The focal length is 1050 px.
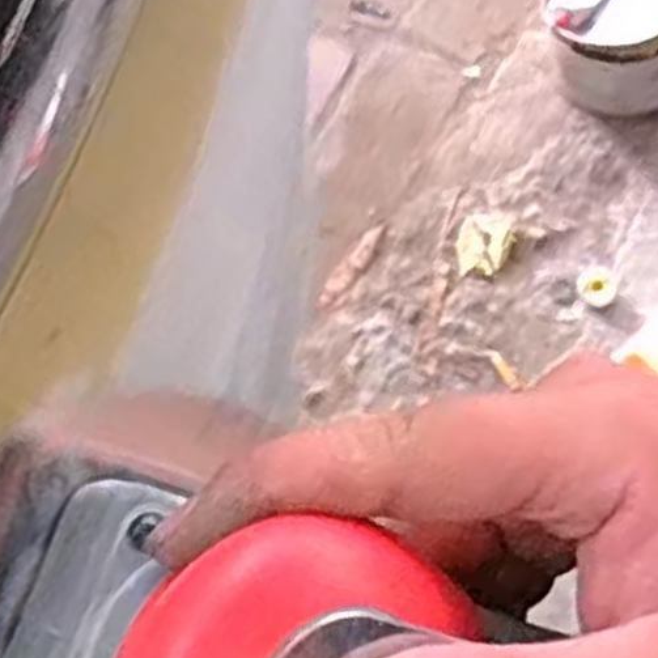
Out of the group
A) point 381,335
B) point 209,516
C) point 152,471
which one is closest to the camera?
point 209,516

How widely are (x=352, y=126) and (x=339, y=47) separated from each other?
0.322ft

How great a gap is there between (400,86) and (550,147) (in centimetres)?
17.7

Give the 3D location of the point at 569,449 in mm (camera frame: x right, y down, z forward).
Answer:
(46, 23, 197)

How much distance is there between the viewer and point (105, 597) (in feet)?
0.706

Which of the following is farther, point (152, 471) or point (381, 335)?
point (381, 335)

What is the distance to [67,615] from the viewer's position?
0.214 m

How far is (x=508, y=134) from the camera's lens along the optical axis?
1.054 metres

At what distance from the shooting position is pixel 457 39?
1105 mm

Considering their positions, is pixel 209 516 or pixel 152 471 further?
pixel 152 471

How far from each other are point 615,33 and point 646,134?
10.6 centimetres

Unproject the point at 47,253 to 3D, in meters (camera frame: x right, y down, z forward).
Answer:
(-0.062, -0.018, 0.251)

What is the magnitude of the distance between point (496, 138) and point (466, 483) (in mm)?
901

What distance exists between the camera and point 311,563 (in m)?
0.196

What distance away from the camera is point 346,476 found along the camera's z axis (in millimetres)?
195

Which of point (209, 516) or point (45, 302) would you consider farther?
point (45, 302)

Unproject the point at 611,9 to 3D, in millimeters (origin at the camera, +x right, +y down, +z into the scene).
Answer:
(280, -319, 999)

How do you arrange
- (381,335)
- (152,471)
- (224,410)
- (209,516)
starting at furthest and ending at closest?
1. (381,335)
2. (224,410)
3. (152,471)
4. (209,516)

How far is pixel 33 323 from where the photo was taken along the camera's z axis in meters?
0.248

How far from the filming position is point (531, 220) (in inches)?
39.15

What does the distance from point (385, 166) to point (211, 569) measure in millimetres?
905

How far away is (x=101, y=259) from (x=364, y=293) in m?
0.755

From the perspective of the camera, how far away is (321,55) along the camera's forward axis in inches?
43.39
